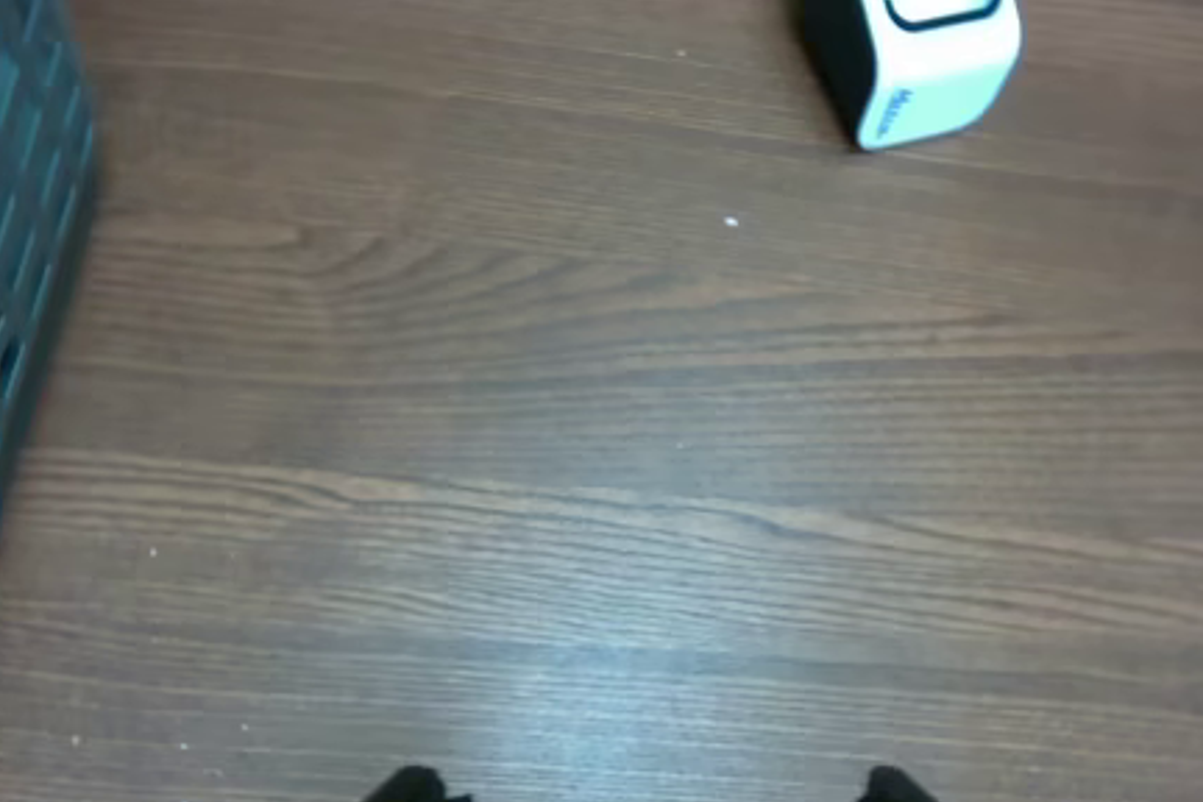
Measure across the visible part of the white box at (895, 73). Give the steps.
Physical span ≈ 9.9 cm
Endpoints: (822, 73), (1009, 73)
Span in the image = 1009 - 822 = 187 px
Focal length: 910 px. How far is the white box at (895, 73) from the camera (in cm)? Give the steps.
Depth = focal length · physical span / span in the image = 910 · 9.9 / 187 = 48.2 cm
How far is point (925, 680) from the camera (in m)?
0.420
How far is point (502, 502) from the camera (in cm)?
41.1
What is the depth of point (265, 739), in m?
0.365
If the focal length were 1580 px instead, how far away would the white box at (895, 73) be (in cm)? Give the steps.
Depth = focal length · physical span / span in the image = 1580 · 9.9 / 187 = 83.6 cm
